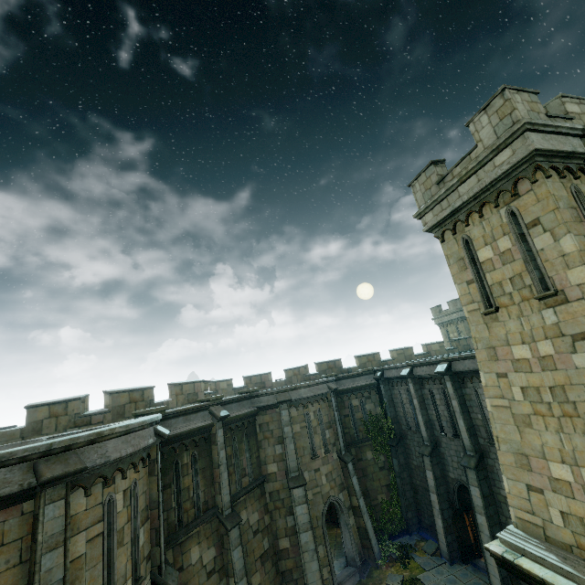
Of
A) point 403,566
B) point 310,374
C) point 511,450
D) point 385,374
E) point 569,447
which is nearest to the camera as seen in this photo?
point 569,447

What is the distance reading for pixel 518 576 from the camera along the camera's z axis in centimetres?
764

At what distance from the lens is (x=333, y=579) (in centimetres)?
1512

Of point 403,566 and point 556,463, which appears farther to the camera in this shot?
point 403,566

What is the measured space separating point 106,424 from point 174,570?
271 inches

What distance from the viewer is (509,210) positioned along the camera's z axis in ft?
26.4

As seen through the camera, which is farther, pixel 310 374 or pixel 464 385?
pixel 310 374

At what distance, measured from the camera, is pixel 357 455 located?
2017 centimetres

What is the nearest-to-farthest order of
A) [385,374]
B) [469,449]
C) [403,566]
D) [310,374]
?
[469,449] < [403,566] < [385,374] < [310,374]

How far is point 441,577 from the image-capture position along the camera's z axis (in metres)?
14.8

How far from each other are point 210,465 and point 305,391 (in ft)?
22.1

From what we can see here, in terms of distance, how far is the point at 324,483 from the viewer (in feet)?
55.8

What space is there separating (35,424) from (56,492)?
29.7ft

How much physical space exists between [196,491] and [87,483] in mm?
6823

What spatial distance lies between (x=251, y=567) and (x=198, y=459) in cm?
578

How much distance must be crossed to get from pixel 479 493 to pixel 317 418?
8.68m

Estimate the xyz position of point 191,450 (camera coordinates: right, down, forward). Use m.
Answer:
(-4.51, 7.03, 13.05)

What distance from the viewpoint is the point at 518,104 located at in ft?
24.9

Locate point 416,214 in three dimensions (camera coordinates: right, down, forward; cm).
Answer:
(460, -290, 1087)

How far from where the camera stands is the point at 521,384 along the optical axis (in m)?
8.01

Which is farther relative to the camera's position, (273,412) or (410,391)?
(410,391)

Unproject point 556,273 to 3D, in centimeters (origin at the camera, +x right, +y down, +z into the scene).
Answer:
(642, -46, 712)

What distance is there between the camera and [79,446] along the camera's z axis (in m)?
7.12
